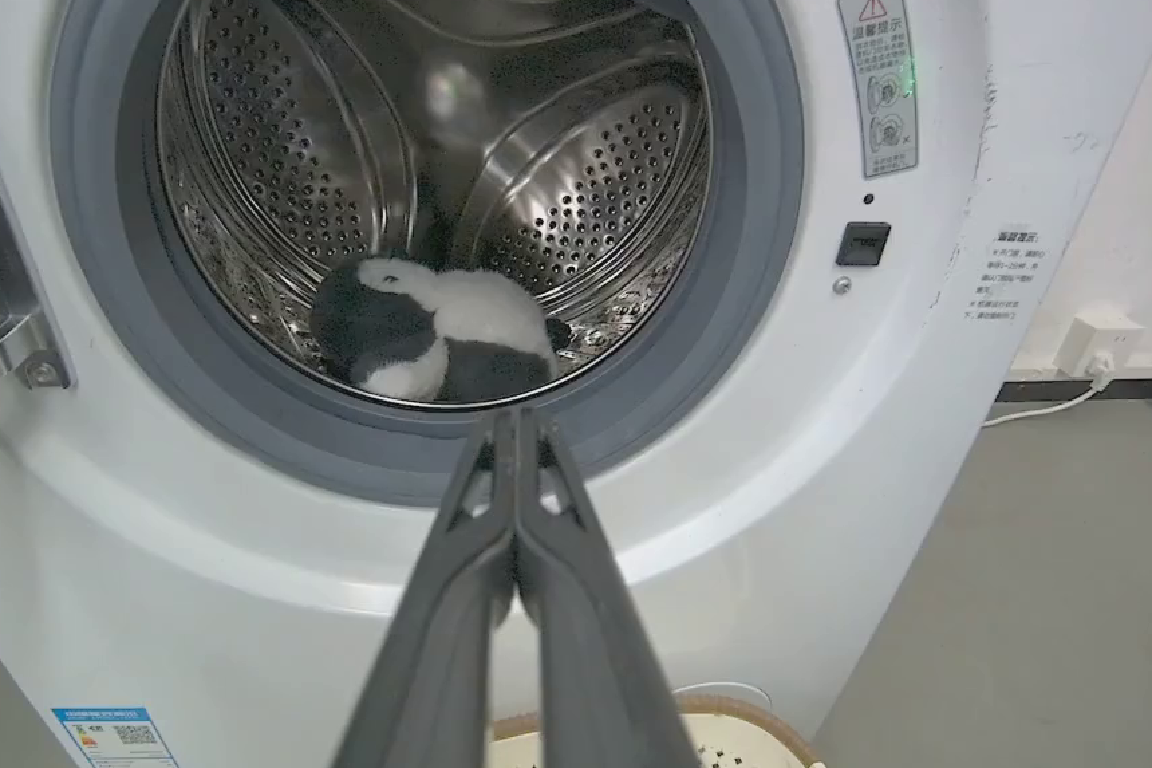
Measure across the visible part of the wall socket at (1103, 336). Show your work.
Physical size ≈ 11.1 cm
Endpoints: (1083, 377), (1116, 311)
Size in the image = sqrt((1116 - 1083)^2 + (377 - 311)^2) = 74 px
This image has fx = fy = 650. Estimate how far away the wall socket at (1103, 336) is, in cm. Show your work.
Distance from the camera = focal length * physical size / size in the image = 650 * 11.1 / 74 = 97.5 cm
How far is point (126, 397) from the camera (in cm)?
34.3
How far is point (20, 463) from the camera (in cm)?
33.8
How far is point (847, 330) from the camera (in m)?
0.345
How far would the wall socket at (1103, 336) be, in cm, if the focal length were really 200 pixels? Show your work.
Distance from the camera = focal length * physical size / size in the image = 200 * 11.1 / 74 = 30.0 cm
